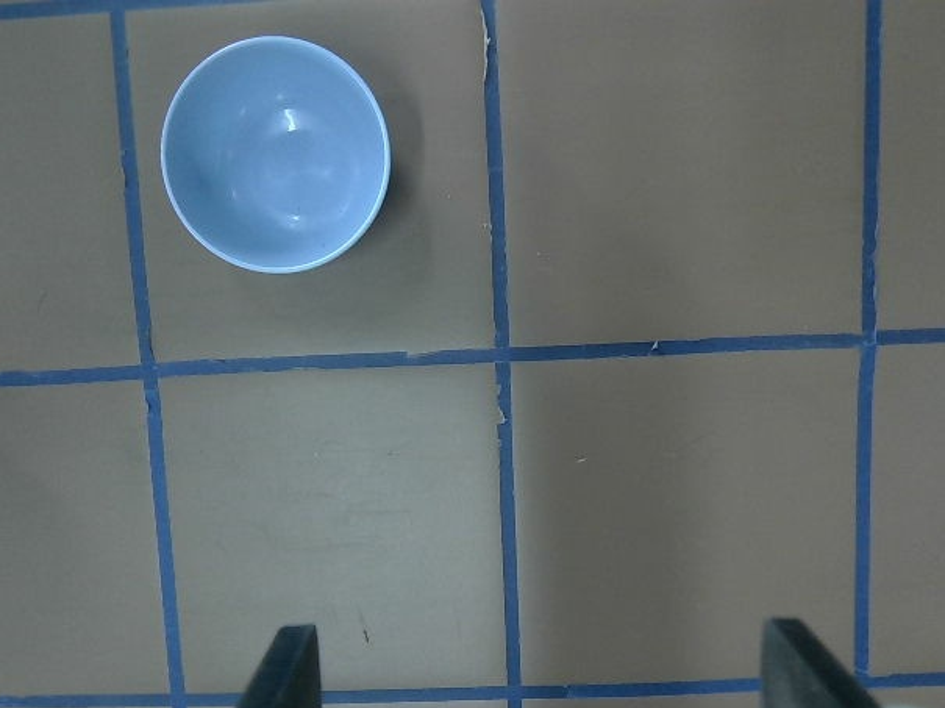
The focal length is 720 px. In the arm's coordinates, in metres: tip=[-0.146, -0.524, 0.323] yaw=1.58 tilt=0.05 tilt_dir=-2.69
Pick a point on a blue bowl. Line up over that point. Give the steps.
Blue bowl: at (275, 149)
Where the gripper would land: (513, 431)
Error right in the picture: about -0.148 m
Error up in the picture: about 0.187 m
Picture right, in the arm's axes = (cos(yaw), sin(yaw)) = (cos(1.58), sin(1.58)) = (-0.009, 1.000)
Picture up, in the arm's axes = (-sin(yaw), cos(yaw)) = (-1.000, -0.009)
Move = error right * picture right + error up * picture up = -0.148 * (-0.009, 1.000) + 0.187 * (-1.000, -0.009) = (-0.186, -0.150) m
Target = tip + move = (-0.146, -0.524) + (-0.186, -0.150) = (-0.332, -0.674) m
Length of the move = sqrt((-0.186)^2 + (-0.150)^2) = 0.239 m
Lined up before the move (within 0.02 m)? 0.239 >= 0.02, so no
